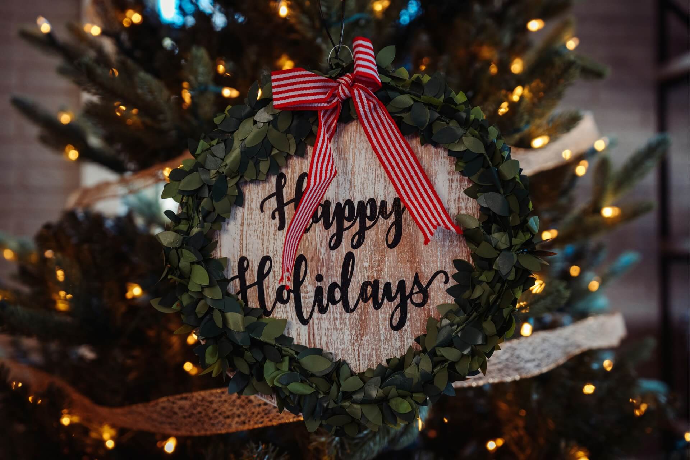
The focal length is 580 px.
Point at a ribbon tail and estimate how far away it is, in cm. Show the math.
Pixel: (312, 189)
Edge pixels: (283, 283), (338, 104)
Size in the image = √((338 − 283)² + (283 − 104)²) = 187 px
True size ≈ 15.8 cm
Distance = focal length × true size / size in the image = 580 × 15.8 / 187 = 49.0 cm
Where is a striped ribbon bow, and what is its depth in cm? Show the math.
Pixel: (378, 136)
Edge pixels: (302, 68), (426, 242)
Size in the image = √((426 − 302)² + (242 − 68)²) = 214 px
True size ≈ 18.0 cm
Distance = focal length × true size / size in the image = 580 × 18.0 / 214 = 48.8 cm
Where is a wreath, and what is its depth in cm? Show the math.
Pixel: (317, 369)
Edge pixels: (154, 300), (537, 228)
Size in the image = √((537 − 154)² + (300 − 228)²) = 390 px
True size ≈ 33.5 cm
Distance = focal length × true size / size in the image = 580 × 33.5 / 390 = 49.8 cm
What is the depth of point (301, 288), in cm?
50.9
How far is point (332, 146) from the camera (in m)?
0.505
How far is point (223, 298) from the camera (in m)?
0.501
